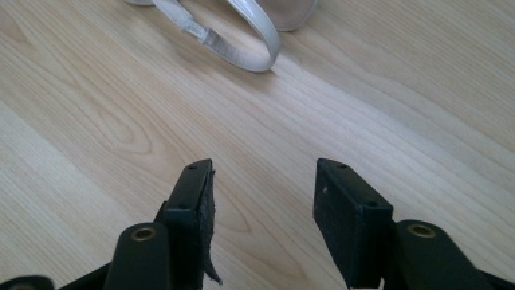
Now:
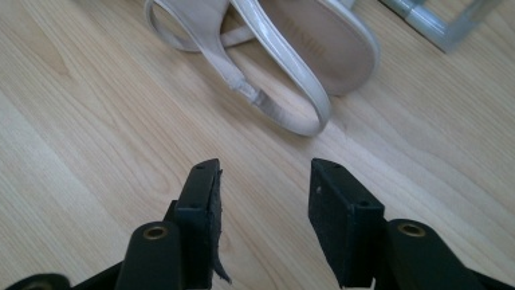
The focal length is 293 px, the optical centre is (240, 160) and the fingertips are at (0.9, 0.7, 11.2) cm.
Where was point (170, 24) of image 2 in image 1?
out of view
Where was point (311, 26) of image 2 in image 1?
out of view
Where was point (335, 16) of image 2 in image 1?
out of view
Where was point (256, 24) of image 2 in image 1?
out of view
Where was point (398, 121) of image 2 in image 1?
[352, 49]
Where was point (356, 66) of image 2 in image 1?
out of view
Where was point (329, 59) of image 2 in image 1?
out of view
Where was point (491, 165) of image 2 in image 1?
[445, 82]
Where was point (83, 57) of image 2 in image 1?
[39, 22]
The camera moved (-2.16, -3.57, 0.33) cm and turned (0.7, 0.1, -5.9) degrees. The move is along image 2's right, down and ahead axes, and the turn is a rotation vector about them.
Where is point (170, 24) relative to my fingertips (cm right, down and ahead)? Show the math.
In image 1: out of view, so can't triangulate
Estimated depth ≈ 19.9 cm
Right of the camera = (x - centre x) * depth / focal length = (170 - 240) * 19.9 / 293 = -4.8 cm
Down from the camera = (y - centre y) * depth / focal length = (24 - 160) * 19.9 / 293 = -9.2 cm
Offset = (right, down, depth) - fingertips = (-4.8, -9.2, 19.9) - (0.9, 0.7, 11.2) = (-5.7, -9.9, 8.7) cm
Would closing now pinch that exact spot? no
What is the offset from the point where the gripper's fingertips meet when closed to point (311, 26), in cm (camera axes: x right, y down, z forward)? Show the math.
In image 1: out of view, so can't triangulate
Estimated depth ≈ 15.3 cm
Right of the camera = (x - centre x) * depth / focal length = (311 - 240) * 15.3 / 293 = 3.7 cm
Down from the camera = (y - centre y) * depth / focal length = (26 - 160) * 15.3 / 293 = -7.0 cm
Offset = (right, down, depth) - fingertips = (3.7, -7.0, 15.3) - (0.9, 0.7, 11.2) = (2.8, -7.7, 4.1) cm
Would closing now pinch that exact spot? no
